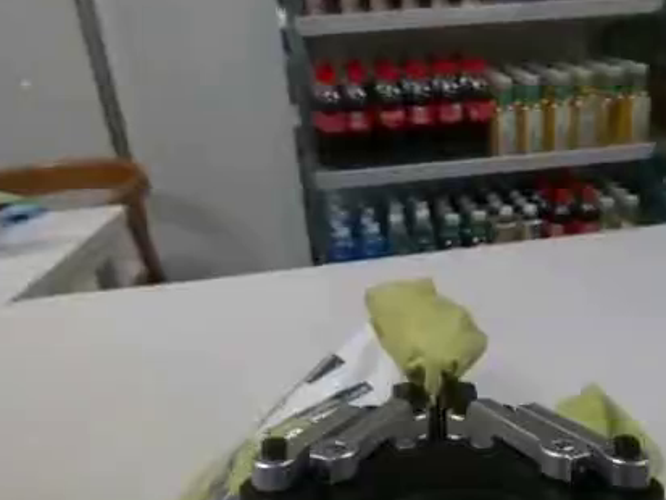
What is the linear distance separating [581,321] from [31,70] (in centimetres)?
189.4

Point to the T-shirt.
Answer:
[428,334]

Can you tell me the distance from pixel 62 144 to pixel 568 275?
1812 mm

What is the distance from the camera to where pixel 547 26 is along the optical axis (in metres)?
1.551

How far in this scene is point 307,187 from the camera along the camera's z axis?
4.091ft

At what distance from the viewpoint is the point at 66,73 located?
71.34 inches

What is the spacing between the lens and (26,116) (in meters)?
1.865

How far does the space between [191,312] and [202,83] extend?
1.408 meters

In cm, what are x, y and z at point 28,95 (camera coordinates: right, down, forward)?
(-96.3, -49.1, 183.9)

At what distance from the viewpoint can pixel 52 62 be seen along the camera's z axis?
1801mm

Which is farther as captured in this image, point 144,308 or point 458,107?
point 458,107

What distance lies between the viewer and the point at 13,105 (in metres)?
1.852

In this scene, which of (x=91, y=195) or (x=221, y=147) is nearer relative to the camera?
(x=91, y=195)

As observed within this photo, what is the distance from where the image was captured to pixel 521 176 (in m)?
1.538

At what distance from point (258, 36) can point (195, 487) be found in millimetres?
1645

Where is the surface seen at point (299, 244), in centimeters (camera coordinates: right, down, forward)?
(-11.8, -2.0, 201.4)

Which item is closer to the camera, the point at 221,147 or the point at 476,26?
the point at 476,26

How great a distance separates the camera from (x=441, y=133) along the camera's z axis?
1334 mm
